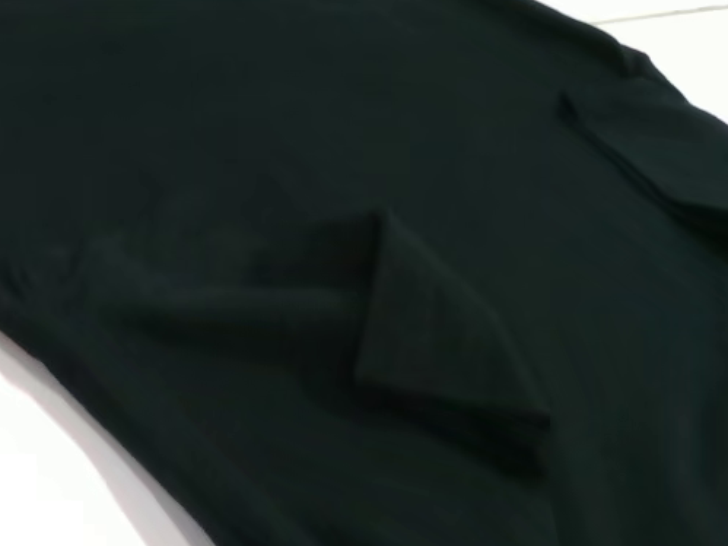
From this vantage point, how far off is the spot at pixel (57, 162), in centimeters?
36.0 cm
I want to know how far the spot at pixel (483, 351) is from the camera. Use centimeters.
31.6 cm
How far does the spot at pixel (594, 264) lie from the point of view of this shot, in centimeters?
39.6 cm
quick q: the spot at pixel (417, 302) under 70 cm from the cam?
Yes
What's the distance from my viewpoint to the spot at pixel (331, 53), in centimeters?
51.0 cm
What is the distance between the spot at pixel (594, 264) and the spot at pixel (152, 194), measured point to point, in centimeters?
19.3 cm
